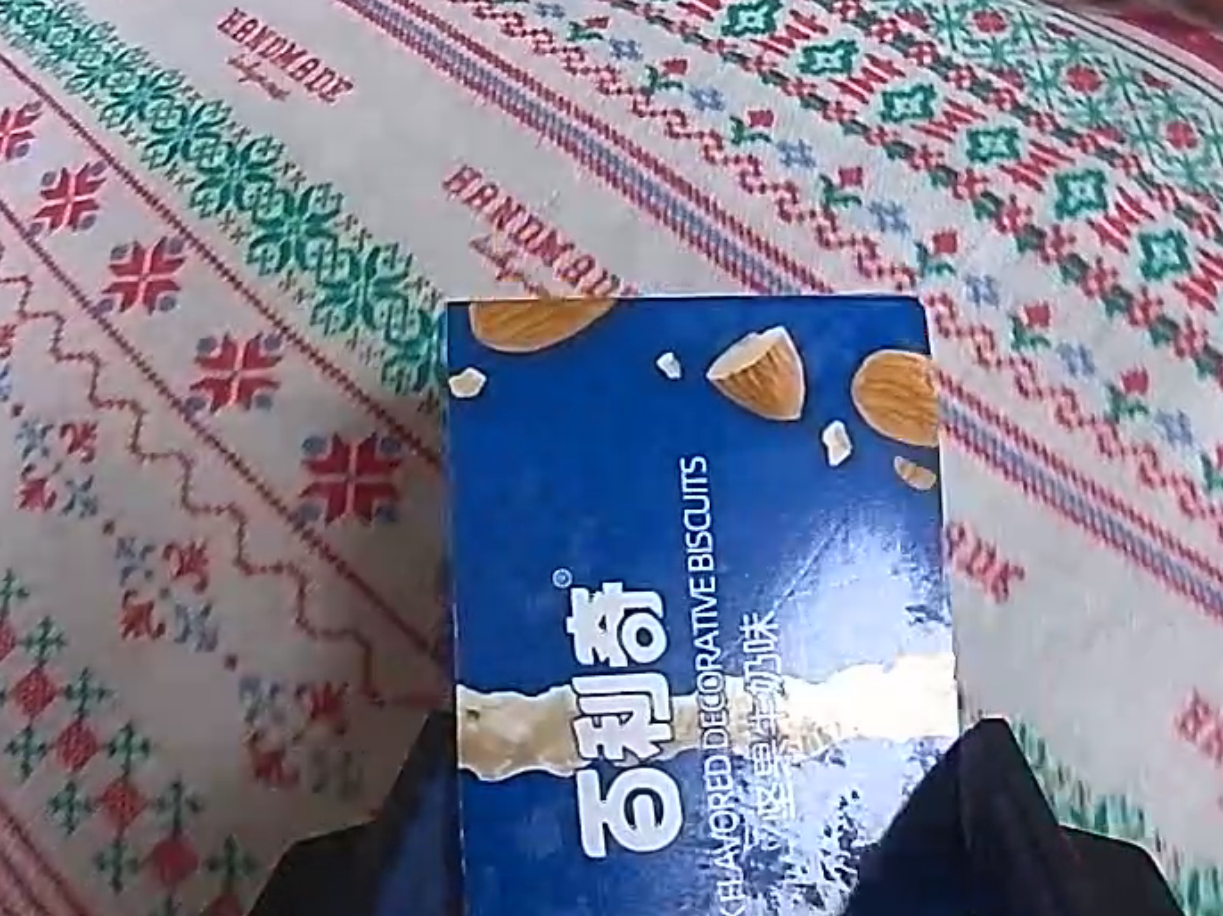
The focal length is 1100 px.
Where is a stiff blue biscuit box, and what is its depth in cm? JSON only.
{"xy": [714, 703], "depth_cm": 10.9}
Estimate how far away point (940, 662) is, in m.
0.12
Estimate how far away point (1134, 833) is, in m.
0.14
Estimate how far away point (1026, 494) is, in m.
0.16
